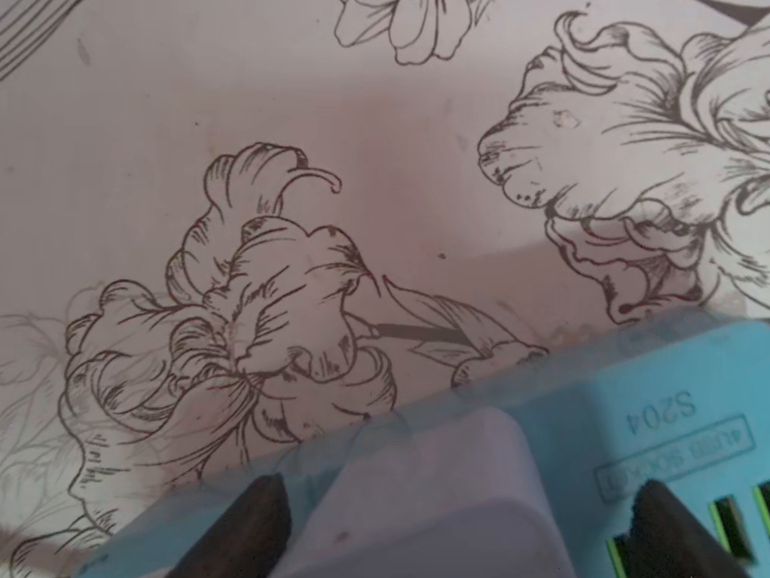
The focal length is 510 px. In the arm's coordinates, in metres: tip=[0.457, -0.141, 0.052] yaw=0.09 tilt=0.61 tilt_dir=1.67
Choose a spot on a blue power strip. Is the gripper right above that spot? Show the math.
Blue power strip: at (677, 401)
Spot straight below the gripper: (461, 507)
Gap right in the picture ≈ 0.044 m
Gap up in the picture ≈ 0.017 m
Picture right, in the arm's axes = (cos(yaw), sin(yaw)) = (cos(0.09), sin(0.09)) = (0.996, 0.090)
Picture up, in the arm's axes = (-sin(yaw), cos(yaw)) = (-0.090, 0.996)
Move = gap right × picture right + gap up × picture up = 0.044 × (0.996, 0.090) + 0.017 × (-0.090, 0.996) = (0.042, 0.021) m
Goal = tip + move = (0.457, -0.141) + (0.042, 0.021) = (0.499, -0.120) m
Distance to move = √(0.042² + 0.021²) = 0.047 m
Lined up (within 0.02 m)? 0.047 ≥ 0.02, so no
